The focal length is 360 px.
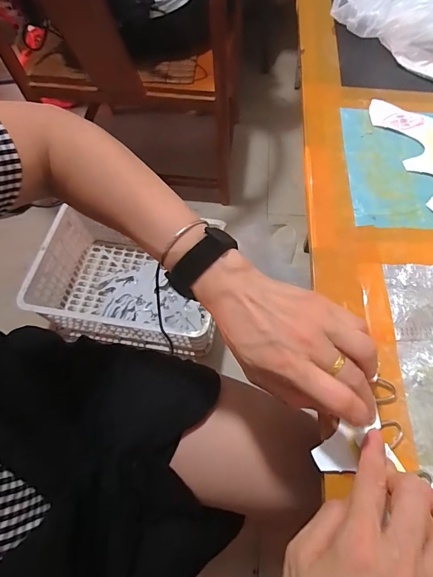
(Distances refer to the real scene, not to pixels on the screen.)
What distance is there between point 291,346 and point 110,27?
0.876 meters

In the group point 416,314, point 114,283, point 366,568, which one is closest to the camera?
point 366,568

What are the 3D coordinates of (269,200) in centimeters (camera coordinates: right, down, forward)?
(18.5, -31.3, 120.2)

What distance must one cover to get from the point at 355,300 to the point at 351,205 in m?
0.103

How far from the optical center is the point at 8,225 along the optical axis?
4.014 ft

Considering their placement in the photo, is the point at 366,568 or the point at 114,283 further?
the point at 114,283

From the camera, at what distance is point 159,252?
30.5cm

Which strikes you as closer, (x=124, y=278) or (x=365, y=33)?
(x=365, y=33)

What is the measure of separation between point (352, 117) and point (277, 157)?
2.934ft

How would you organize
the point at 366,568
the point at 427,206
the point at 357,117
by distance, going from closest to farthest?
1. the point at 366,568
2. the point at 427,206
3. the point at 357,117

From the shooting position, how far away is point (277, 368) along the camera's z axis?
25.8 cm

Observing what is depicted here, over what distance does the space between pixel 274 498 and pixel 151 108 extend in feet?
4.616

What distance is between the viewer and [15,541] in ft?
0.891

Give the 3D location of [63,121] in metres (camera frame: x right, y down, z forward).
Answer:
(-0.130, -0.147, 0.309)

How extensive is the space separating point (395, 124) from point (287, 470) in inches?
15.99

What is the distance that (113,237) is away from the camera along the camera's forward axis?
1.098 metres

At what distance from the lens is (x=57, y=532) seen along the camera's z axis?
1.057 ft

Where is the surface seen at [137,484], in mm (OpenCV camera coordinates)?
(-76, 189, 401)

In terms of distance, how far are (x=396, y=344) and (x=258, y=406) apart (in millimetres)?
179

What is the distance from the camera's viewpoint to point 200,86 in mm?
845

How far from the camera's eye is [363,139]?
0.392m

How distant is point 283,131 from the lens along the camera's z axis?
128.0 cm
